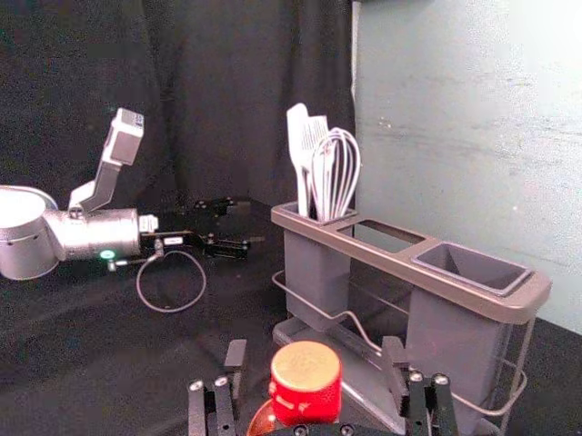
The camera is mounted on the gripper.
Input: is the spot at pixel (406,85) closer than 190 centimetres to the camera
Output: Yes
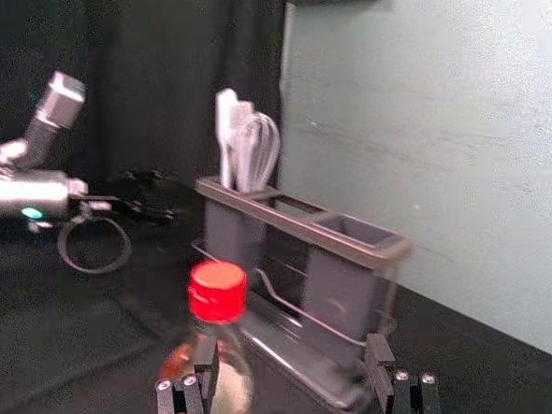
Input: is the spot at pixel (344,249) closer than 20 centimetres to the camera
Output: No
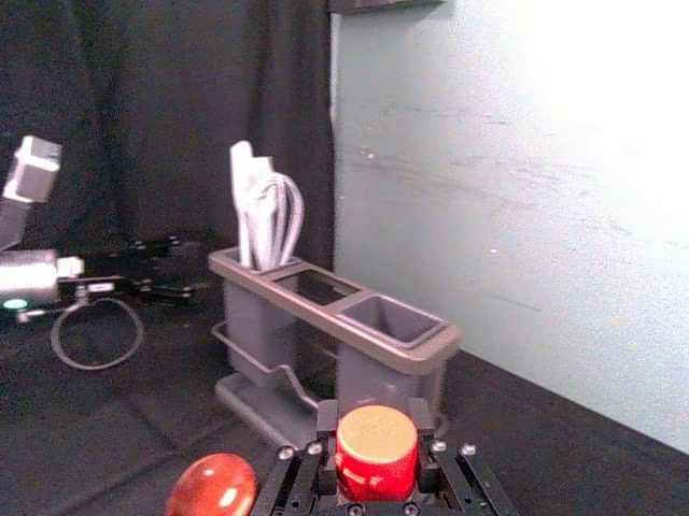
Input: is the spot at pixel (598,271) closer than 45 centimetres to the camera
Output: No
